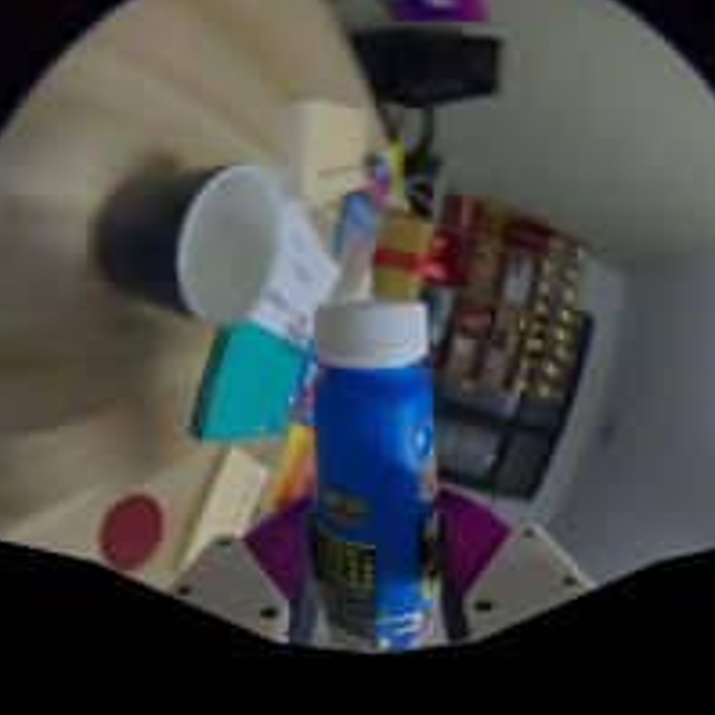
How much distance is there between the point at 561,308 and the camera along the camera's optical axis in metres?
2.734

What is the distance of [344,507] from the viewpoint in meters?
0.104

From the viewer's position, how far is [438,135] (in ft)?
6.108

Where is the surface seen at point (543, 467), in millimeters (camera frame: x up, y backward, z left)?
(-1315, -3133, -2211)

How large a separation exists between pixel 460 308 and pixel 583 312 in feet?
4.921

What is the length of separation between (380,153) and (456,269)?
261.3 centimetres

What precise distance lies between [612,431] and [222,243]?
367.4cm

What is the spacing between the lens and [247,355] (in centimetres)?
31.9

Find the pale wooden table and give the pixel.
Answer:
(81, 182)

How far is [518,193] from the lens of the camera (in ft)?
7.480

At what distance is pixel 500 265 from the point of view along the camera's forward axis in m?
2.862

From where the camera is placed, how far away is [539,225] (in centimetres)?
264.9

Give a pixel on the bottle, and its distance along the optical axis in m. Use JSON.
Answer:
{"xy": [370, 471], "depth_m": 0.101}

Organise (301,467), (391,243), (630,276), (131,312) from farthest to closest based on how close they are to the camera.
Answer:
(630,276)
(391,243)
(301,467)
(131,312)

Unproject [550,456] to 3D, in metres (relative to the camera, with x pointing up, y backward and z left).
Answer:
(-1.170, -3.090, -2.272)

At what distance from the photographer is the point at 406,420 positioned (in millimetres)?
102

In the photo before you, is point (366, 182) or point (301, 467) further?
point (301, 467)

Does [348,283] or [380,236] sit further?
[380,236]

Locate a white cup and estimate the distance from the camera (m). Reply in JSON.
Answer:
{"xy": [218, 236], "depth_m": 0.128}

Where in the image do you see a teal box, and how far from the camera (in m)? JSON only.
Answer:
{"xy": [247, 384], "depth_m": 0.332}

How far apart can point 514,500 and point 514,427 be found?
38.61 inches
